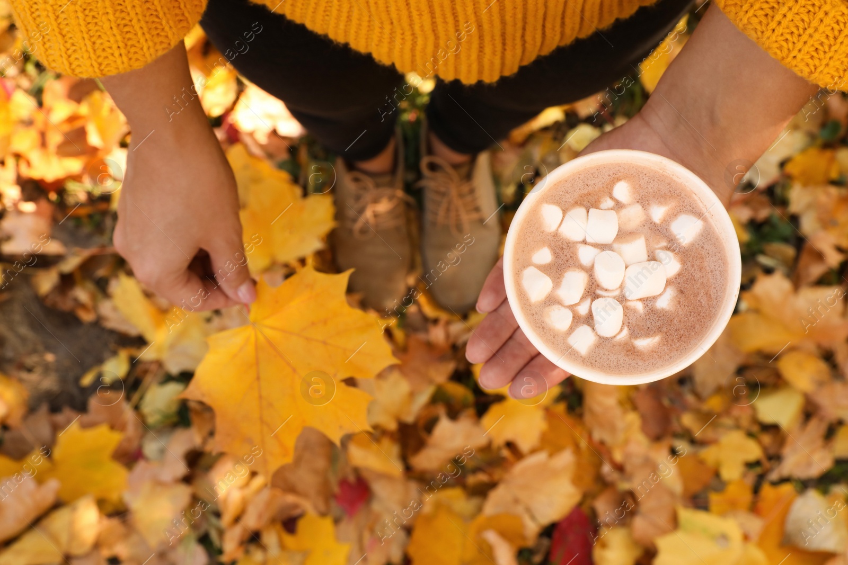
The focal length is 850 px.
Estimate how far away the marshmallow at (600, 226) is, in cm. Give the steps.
Edges: (602, 209), (602, 243)
True span ≈ 2.0 cm
Apparent span = 243 - 209 = 34 px
Distance = focal length · true span / apparent span = 850 · 2.0 / 34 = 50.0 cm
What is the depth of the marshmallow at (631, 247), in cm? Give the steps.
Edges: (612, 249), (645, 241)
True span ≈ 1.9 cm
Apparent span = √((645 - 612)² + (249 - 241)²) = 34 px
Distance = focal length · true span / apparent span = 850 · 1.9 / 34 = 47.5 cm
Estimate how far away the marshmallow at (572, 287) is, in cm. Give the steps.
Edges: (581, 269), (565, 305)
True span ≈ 2.3 cm
Apparent span = √((581 - 565)² + (305 - 269)²) = 39 px
Distance = focal length · true span / apparent span = 850 · 2.3 / 39 = 50.1 cm
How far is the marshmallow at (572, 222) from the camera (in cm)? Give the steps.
Edges: (577, 206), (577, 241)
True span ≈ 2.0 cm
Apparent span = 241 - 206 = 35 px
Distance = focal length · true span / apparent span = 850 · 2.0 / 35 = 48.6 cm
